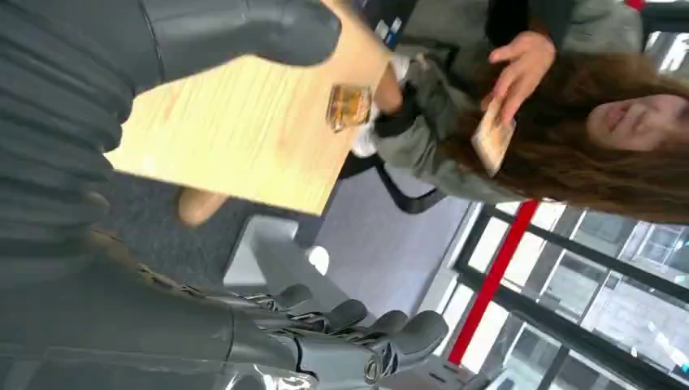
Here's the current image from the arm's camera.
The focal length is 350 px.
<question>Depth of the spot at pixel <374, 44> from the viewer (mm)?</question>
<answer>527 millimeters</answer>
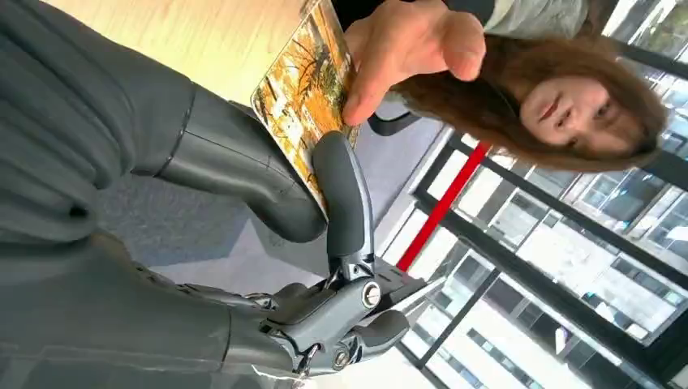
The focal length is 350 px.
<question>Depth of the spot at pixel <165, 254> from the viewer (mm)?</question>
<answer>1686 millimeters</answer>
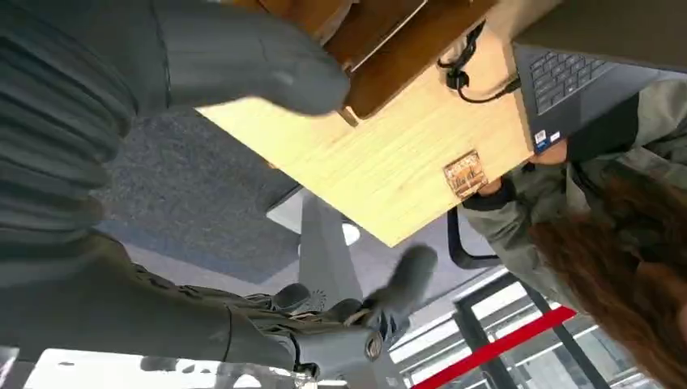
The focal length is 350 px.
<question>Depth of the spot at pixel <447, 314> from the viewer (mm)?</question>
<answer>2634 millimeters</answer>
